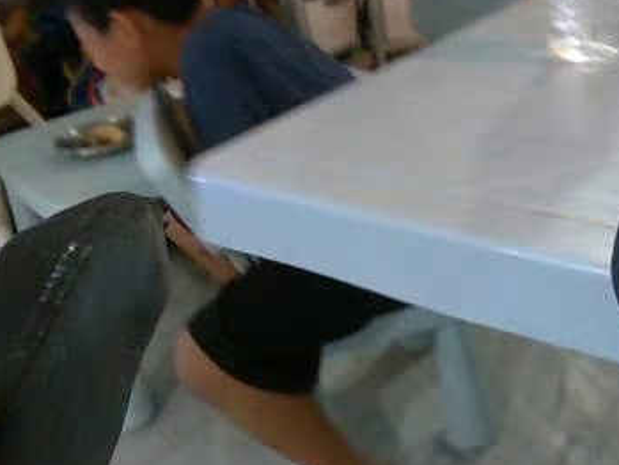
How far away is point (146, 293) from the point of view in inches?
3.73

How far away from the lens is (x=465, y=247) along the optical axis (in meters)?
0.28

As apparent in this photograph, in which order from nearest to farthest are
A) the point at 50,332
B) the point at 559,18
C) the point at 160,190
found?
the point at 50,332
the point at 559,18
the point at 160,190

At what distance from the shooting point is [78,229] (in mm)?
81

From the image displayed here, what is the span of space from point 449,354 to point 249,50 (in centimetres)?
53.0

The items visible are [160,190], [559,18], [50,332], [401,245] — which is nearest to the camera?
[50,332]

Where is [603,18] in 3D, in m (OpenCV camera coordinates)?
(0.198, -0.144, 0.470)

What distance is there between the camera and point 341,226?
323 mm

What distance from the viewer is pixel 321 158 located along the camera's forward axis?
39.1 centimetres

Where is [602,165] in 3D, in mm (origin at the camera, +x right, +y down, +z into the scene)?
(138, -31, 334)

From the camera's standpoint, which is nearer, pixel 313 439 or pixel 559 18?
pixel 559 18

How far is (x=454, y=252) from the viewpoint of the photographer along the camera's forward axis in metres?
0.29

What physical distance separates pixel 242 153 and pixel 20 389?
361 mm

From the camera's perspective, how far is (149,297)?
0.10m

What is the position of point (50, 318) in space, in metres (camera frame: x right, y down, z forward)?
(-0.024, 0.008, 0.069)

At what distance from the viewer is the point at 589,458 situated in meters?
1.10

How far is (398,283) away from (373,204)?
0.131 feet

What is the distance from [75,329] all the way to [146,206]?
0.088 ft

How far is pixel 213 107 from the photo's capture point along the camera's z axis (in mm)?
905

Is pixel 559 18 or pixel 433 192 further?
pixel 559 18

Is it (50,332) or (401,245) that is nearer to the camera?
(50,332)

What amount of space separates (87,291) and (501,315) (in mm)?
227

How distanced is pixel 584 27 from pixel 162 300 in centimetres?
45.0
